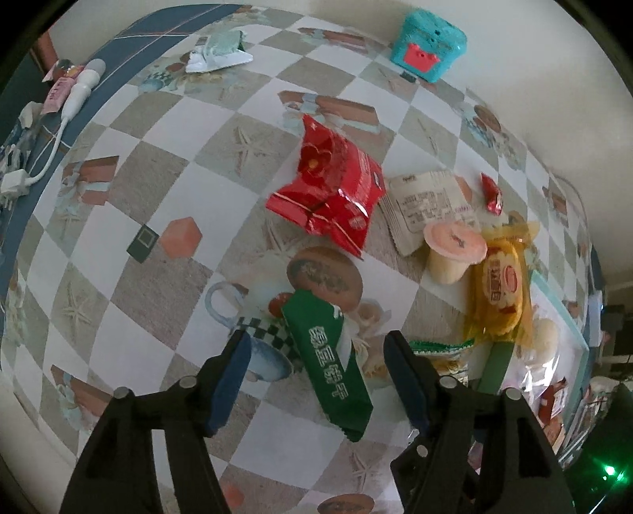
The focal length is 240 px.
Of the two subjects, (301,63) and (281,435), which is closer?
(281,435)

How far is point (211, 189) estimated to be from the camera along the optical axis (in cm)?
15.5

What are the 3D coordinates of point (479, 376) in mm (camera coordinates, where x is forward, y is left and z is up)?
(170, -150, -96)

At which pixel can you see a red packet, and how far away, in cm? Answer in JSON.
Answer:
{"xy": [332, 194], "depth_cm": 12.5}

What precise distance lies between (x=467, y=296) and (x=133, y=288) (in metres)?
0.260

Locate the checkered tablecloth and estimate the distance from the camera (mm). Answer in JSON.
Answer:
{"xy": [131, 198], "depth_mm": 143}

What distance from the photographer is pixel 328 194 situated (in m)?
0.126

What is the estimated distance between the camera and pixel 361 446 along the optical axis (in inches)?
5.73

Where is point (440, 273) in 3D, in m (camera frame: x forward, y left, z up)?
(0.156, -0.088, -0.001)

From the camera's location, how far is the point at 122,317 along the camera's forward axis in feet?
0.428

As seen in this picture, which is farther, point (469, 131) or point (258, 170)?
point (469, 131)

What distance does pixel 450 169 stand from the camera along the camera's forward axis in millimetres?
196

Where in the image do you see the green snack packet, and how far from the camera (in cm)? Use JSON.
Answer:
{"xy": [330, 362], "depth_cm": 11.0}

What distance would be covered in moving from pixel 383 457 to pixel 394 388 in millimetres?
63

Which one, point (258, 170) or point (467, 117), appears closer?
point (258, 170)

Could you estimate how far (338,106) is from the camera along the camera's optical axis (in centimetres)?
18.5

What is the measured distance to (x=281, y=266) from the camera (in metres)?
0.156

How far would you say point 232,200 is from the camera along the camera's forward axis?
6.18 inches

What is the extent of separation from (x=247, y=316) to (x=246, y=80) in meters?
0.218

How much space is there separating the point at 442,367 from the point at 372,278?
0.082 metres
